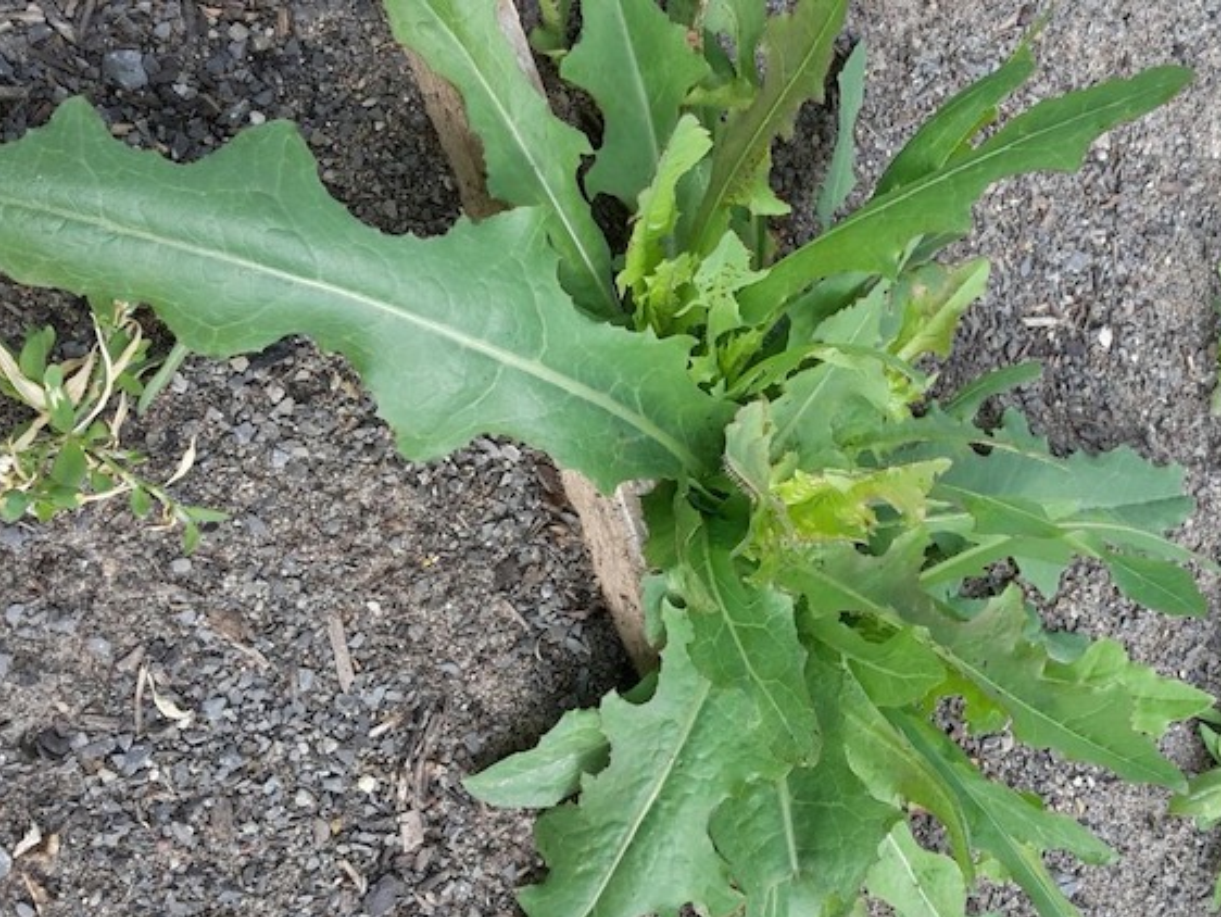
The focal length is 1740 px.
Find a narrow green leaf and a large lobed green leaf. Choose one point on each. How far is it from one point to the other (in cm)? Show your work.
Narrow green leaf: pixel (965, 183), depth ≈ 64.3 cm
Large lobed green leaf: pixel (1000, 659), depth ≈ 64.3 cm
Difference across the image ≈ 17.6 cm
Depth difference = 64.3 − 64.3 = 0.0 cm
Straight-line distance = √(difference across the image² + depth difference²) = √(17.6² + 0.0²) = 17.6 cm
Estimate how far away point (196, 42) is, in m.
0.63
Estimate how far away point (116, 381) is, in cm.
60.2
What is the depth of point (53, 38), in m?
0.61
